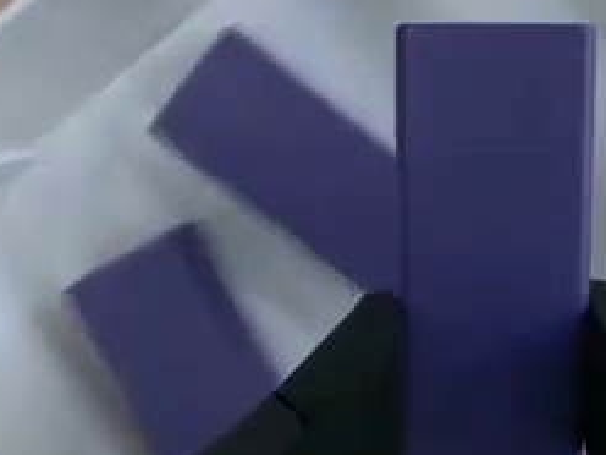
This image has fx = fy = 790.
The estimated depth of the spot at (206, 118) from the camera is fifteen centimetres.
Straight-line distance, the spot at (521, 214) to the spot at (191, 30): nine centimetres.
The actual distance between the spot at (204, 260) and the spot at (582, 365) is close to nine centimetres.
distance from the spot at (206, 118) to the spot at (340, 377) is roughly eight centimetres
